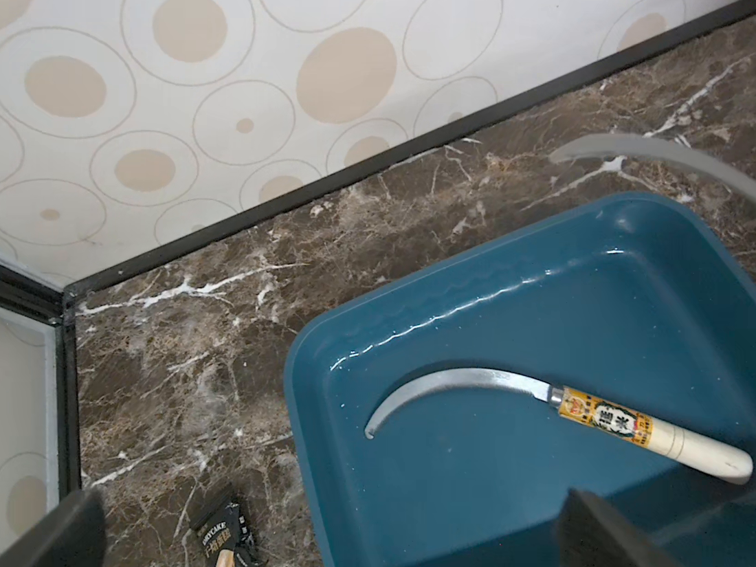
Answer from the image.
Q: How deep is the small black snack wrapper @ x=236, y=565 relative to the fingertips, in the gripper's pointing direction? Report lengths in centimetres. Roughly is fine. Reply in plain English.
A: Along the tool axis, the small black snack wrapper @ x=236, y=565 sits beyond the tool tip by 17 centimetres.
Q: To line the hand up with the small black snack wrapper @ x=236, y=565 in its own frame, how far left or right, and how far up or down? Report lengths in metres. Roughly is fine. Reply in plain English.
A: The sideways and vertical offset from the gripper's axis to the small black snack wrapper @ x=236, y=565 is 0.08 metres left and 0.30 metres down.
